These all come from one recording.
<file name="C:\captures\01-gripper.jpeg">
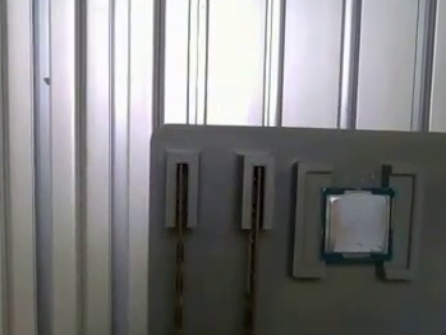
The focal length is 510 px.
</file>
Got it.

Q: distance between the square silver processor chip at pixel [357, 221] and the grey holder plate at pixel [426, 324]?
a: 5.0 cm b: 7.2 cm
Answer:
b
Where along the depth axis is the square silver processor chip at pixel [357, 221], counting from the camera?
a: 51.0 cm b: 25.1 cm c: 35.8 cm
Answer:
b
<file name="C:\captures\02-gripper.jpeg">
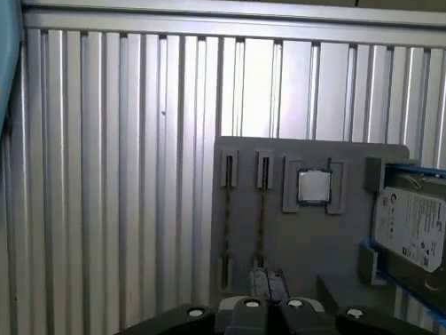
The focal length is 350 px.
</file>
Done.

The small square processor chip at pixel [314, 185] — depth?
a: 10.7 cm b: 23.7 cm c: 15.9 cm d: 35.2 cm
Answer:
d
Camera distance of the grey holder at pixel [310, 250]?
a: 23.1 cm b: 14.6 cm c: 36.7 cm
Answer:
c
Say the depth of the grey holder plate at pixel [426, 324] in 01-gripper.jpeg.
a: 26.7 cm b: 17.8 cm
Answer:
a
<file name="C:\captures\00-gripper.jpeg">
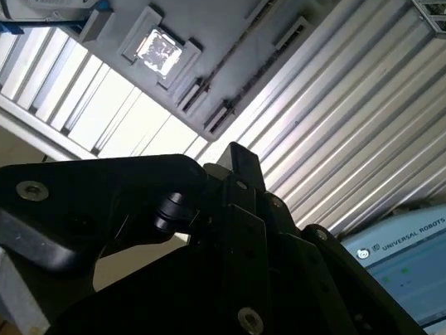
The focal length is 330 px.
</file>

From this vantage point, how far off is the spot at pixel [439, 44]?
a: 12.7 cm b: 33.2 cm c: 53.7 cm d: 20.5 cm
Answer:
b
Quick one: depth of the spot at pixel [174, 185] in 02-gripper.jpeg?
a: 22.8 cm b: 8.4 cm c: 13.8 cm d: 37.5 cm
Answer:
d
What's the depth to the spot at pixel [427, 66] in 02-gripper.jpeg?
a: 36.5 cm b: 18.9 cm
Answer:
a
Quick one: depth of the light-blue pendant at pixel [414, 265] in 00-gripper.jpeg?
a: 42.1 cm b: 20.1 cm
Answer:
a
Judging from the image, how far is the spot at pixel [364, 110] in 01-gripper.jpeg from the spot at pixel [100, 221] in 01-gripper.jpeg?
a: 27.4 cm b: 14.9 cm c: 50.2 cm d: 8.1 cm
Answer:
b
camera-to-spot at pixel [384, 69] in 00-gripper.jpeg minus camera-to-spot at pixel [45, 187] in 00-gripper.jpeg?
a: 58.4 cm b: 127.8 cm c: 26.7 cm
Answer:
c
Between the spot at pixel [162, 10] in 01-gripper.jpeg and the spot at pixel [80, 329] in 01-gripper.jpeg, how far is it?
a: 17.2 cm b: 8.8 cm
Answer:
a
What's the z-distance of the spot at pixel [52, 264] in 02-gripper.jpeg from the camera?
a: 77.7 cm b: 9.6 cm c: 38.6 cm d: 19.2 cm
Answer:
c
